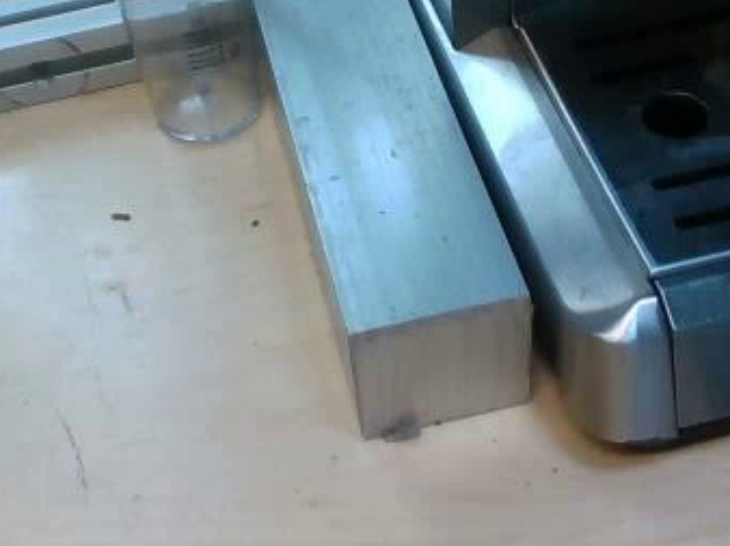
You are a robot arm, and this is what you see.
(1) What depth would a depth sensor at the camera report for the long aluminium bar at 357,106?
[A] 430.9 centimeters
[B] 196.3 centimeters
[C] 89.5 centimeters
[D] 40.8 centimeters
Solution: [D]
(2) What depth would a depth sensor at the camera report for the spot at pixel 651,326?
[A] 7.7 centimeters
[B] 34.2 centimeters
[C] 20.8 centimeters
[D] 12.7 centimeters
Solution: [B]
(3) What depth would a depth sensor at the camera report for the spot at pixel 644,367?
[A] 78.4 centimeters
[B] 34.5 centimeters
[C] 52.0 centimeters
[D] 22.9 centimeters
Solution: [B]
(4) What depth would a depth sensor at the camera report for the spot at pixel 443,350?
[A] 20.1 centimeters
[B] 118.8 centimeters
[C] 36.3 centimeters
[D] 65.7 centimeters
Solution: [C]
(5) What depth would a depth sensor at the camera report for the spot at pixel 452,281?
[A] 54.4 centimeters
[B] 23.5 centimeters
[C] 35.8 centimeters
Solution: [C]
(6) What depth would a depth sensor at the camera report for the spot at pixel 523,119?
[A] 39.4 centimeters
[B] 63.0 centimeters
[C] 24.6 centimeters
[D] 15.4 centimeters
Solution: [A]
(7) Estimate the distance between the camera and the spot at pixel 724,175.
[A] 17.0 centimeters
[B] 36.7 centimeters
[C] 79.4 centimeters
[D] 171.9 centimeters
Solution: [B]
